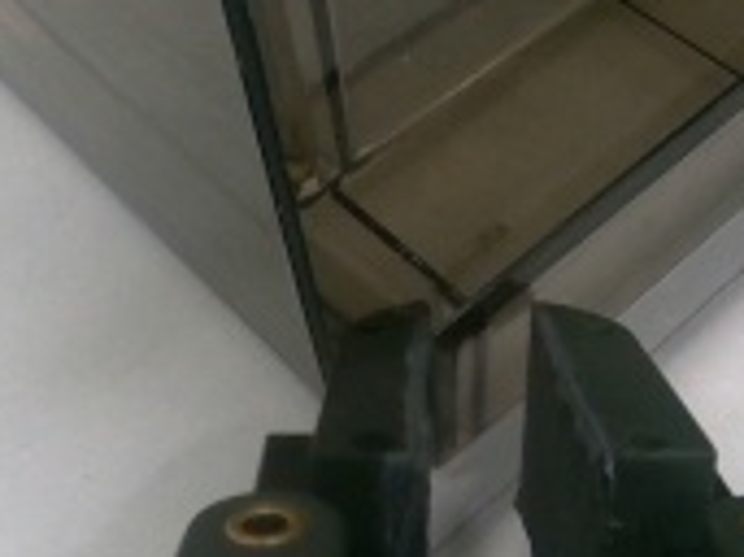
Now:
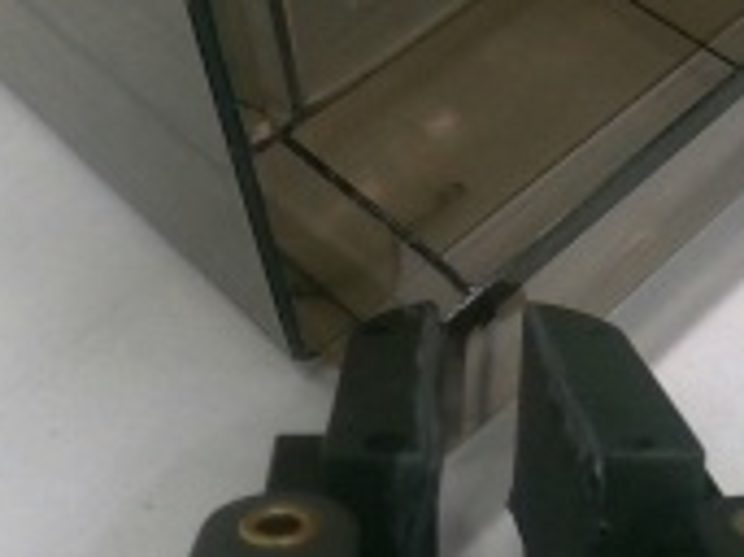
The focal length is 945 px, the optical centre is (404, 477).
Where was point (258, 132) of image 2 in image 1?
[307, 187]
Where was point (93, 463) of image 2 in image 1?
[126, 511]
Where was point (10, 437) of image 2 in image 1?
[42, 482]
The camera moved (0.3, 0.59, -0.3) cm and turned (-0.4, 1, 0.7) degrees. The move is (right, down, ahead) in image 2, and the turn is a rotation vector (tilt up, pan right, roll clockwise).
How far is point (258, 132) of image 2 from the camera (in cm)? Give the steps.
Match in image 1: (307, 187)
Lens distortion: small
With the camera's turn undone = (307, 187) rotated by (0.4, -1, -0.7) degrees = (286, 180)
Shift in y = 180 − 132 = 48 px
Pixels from centre = 180 − 477 = -297 px
Depth = (focal length × move down − pixels from centre × move ahead) / shift = (945 × 0.59 − (-297) × (-0.3)) / 48 = (557.55 − 89.1) / 48 = 468.45 / 48 = 9.8 cm
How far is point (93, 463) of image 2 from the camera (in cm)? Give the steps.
Match in image 1: (126, 511)
Lens distortion: small
With the camera's turn undone = (126, 511) rotated by (0.4, -1, -0.7) degrees = (108, 508)
Shift in y = 508 − 463 = 45 px
Pixels from centre = 508 − 477 = 31 px
Depth = (focal length × move down − pixels from centre × move ahead) / shift = (945 × 0.59 − 31 × (-0.3)) / 45 = (557.55 − (-9.3)) / 45 = 566.85 / 45 = 12.6 cm
